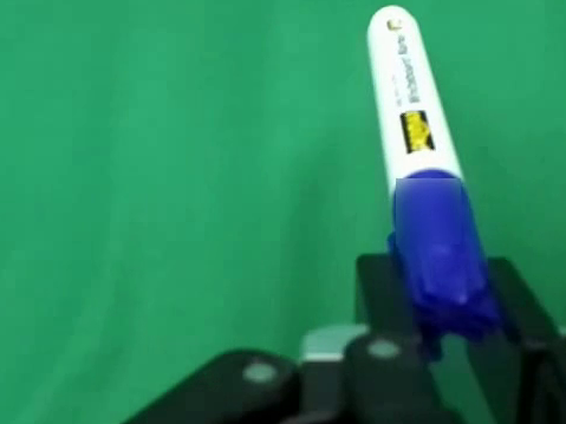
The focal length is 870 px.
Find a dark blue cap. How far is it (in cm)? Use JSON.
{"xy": [435, 240], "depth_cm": 15.9}
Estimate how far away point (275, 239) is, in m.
0.28
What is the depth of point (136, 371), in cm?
26.8
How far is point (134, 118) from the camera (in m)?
0.29
